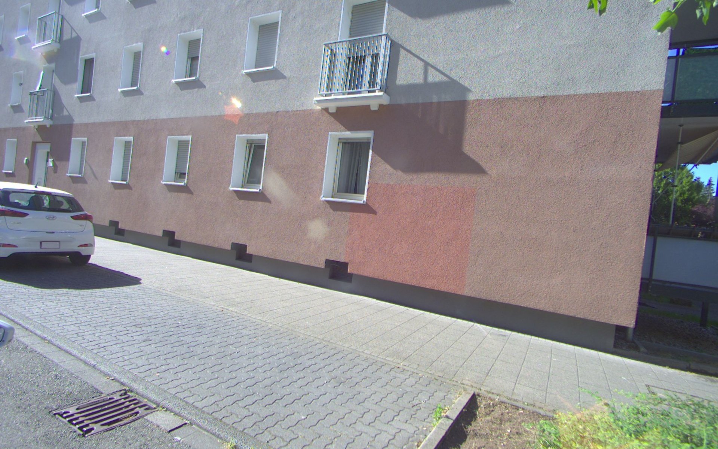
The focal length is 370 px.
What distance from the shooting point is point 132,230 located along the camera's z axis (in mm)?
11341

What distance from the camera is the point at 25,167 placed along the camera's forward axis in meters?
15.2

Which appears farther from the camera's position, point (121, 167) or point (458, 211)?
point (121, 167)

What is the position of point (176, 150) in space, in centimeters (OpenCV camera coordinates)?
(-542, -238, 1087)

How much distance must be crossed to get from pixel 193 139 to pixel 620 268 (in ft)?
32.8

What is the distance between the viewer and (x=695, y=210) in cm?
3624

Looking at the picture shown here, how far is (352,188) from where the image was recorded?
8.30 meters

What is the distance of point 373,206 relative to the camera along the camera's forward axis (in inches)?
287

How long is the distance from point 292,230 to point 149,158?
5902 millimetres

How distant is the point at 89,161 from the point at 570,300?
583 inches

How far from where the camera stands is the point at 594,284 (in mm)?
5466

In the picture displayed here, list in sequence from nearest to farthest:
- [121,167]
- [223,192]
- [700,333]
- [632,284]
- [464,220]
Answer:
[632,284], [464,220], [700,333], [223,192], [121,167]

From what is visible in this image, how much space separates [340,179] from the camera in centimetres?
832

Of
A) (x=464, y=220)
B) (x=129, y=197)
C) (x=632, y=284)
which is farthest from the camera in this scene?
(x=129, y=197)

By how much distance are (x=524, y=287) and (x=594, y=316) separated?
1.01 m

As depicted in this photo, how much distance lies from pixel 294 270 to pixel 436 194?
145 inches

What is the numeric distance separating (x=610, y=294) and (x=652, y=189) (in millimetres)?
1532

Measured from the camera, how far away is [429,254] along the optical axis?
6.71 meters

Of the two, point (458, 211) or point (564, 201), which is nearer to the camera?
point (564, 201)

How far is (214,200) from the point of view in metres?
9.54

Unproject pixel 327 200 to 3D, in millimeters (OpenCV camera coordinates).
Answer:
(-709, -688, 7831)

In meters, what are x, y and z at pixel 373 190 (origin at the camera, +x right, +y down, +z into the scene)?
(0.25, -0.84, 7.31)

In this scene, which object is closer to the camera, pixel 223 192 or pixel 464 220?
pixel 464 220
